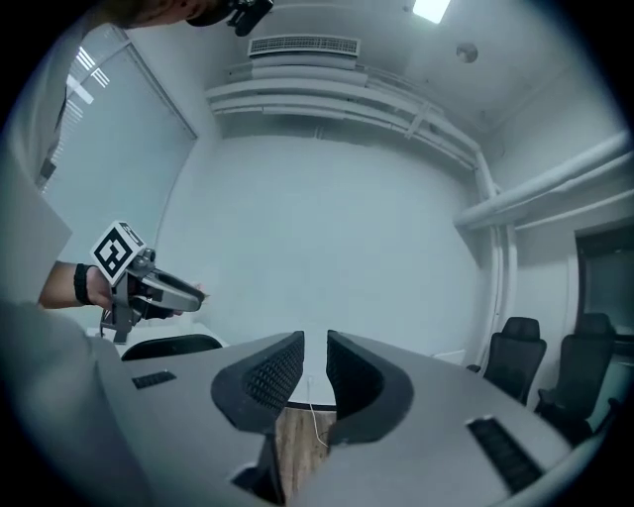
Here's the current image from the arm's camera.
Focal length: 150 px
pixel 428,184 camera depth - 1.33 metres.
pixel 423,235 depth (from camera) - 1.26 metres.
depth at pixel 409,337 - 1.15 metres.
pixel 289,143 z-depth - 1.30 metres.
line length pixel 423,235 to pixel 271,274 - 1.43 metres.
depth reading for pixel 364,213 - 1.25 metres.
